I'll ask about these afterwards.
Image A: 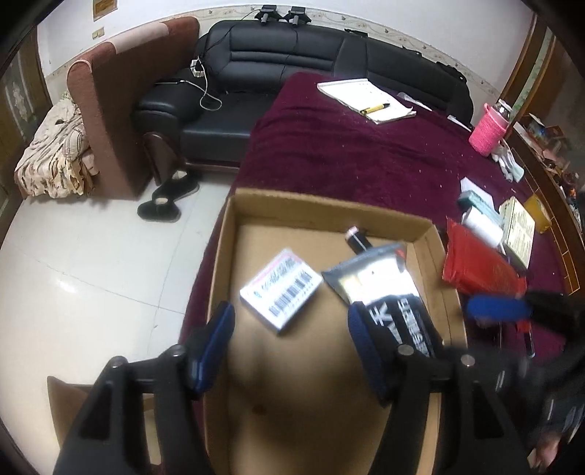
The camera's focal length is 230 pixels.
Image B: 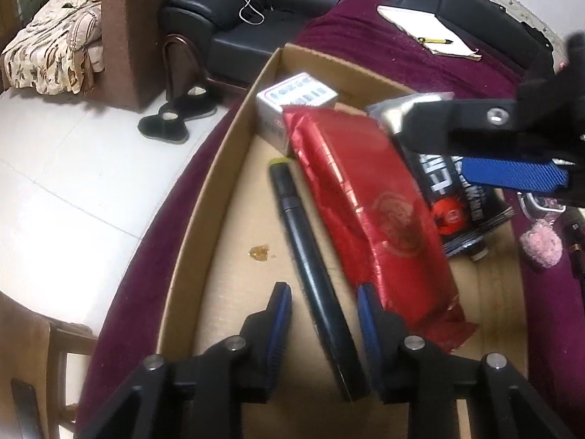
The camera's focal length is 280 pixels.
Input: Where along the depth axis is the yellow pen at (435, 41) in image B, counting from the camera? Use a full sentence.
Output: The yellow pen at (435, 41) in image B lies at roughly 43.1 centimetres from the camera.
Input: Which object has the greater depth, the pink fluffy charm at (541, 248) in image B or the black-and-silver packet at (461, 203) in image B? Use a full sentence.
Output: Of the pink fluffy charm at (541, 248) in image B and the black-and-silver packet at (461, 203) in image B, the camera is farther from the pink fluffy charm.
